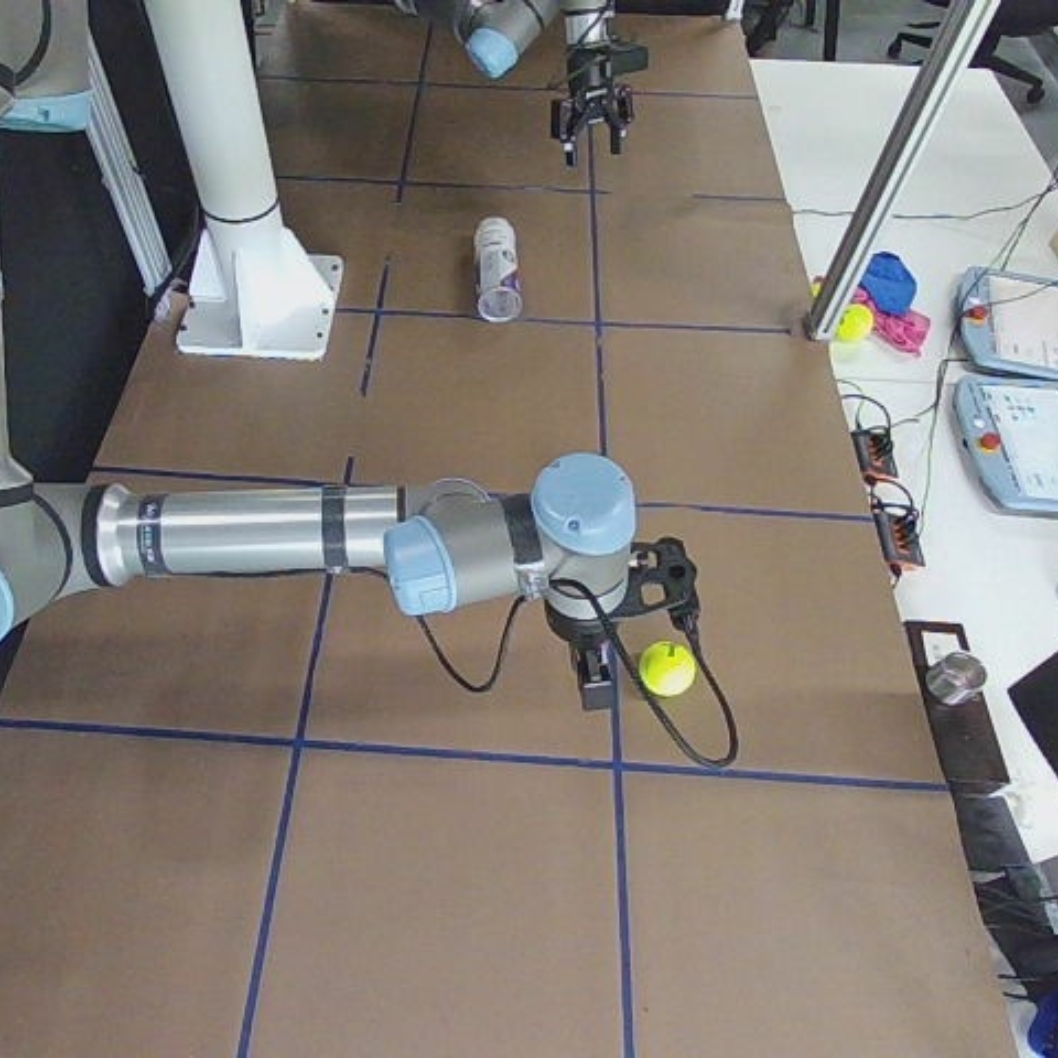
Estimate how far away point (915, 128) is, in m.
1.117
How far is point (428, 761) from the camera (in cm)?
100.6
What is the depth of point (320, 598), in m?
1.140
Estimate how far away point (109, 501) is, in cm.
72.4
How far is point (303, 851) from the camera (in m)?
0.948
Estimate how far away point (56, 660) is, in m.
1.086
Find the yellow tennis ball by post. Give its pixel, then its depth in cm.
(856, 320), 154.5 cm
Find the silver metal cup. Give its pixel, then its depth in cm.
(953, 677), 108.0 cm
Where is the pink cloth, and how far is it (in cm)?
(909, 331), 157.1 cm
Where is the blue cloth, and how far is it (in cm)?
(889, 283), 165.8 cm
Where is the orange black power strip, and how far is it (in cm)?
(898, 527), 128.8 cm
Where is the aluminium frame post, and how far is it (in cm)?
(953, 47), 102.9 cm
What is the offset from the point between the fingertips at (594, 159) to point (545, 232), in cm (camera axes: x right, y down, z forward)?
-5.2, 3.1, 25.8
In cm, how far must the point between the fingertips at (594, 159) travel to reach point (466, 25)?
29.9
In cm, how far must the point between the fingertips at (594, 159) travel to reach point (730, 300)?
36.9
